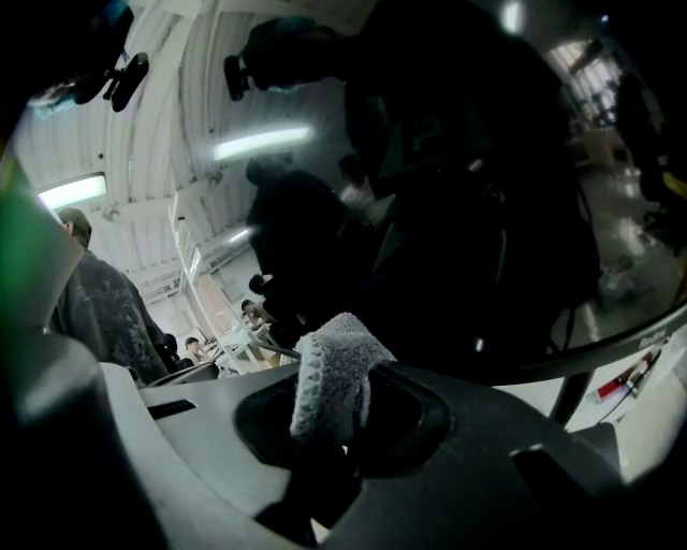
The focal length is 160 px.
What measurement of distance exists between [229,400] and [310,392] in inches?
1.38

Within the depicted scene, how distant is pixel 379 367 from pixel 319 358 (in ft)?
0.112

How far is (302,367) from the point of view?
0.072 meters

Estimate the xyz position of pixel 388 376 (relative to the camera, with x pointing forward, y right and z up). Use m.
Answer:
(0.075, 0.022, -0.053)

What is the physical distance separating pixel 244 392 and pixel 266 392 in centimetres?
1.0

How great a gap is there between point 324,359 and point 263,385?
0.032 m

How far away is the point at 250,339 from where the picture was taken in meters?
0.539

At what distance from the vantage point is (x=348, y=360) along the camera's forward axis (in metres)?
0.079

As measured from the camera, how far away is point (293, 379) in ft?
0.237

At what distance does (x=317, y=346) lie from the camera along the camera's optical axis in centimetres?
8.0

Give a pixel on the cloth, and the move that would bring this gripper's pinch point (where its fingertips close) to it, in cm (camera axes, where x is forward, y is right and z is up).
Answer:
(333, 376), offset (-3.6, 0.1, 0.4)

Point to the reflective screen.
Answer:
[451,215]

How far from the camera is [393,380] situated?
71 millimetres

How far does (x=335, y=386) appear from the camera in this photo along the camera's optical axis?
6.9 cm

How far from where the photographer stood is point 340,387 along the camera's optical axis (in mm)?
70

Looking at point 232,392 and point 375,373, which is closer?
point 232,392

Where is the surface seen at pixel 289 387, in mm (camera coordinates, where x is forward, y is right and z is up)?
(69, -28, -56)
